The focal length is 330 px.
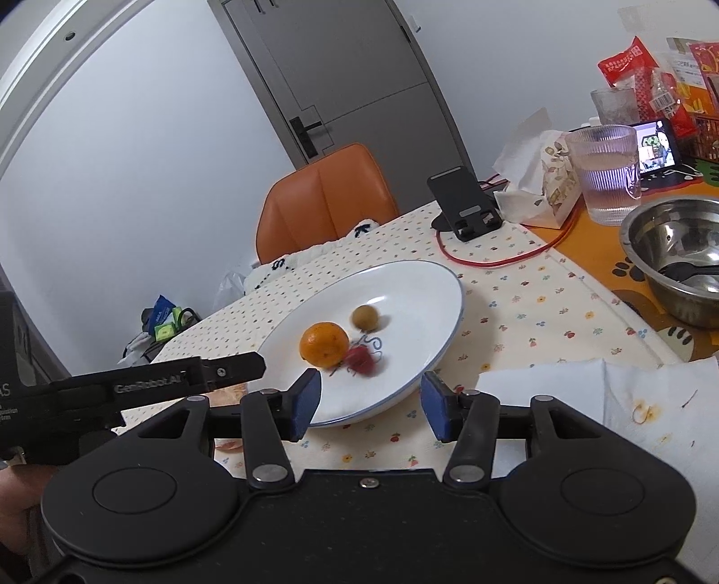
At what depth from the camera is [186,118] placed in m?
1.45

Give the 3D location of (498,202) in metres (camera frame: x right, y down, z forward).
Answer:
(0.162, -0.119, 0.393)

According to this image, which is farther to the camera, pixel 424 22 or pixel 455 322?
pixel 424 22

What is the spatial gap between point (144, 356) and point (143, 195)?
1136mm

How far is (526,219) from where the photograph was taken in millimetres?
363

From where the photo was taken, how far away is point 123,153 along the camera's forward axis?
4.741 feet

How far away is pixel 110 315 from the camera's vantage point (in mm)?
1859

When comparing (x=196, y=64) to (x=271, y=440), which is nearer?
(x=271, y=440)

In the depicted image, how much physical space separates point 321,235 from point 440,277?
0.71 m

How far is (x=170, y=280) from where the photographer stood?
6.019ft

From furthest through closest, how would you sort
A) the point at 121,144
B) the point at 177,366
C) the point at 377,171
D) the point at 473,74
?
the point at 121,144, the point at 473,74, the point at 377,171, the point at 177,366

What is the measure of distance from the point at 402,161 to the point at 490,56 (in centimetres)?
83.7

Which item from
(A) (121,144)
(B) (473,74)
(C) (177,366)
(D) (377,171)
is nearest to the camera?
(C) (177,366)

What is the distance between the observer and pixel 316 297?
1.224ft

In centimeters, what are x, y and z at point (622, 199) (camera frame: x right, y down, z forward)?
(26.8, -10.3, 27.1)

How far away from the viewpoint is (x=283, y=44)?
135.0 cm

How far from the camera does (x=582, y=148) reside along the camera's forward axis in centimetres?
28.1

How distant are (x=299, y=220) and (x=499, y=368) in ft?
2.76

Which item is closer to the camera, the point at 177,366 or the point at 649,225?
the point at 177,366

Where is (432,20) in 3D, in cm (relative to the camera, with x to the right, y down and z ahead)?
(27.9, -124.6, 111.4)

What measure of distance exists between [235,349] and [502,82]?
3.975 ft

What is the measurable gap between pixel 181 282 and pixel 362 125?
4.643 feet

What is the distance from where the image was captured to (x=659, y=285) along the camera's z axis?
6.40 inches
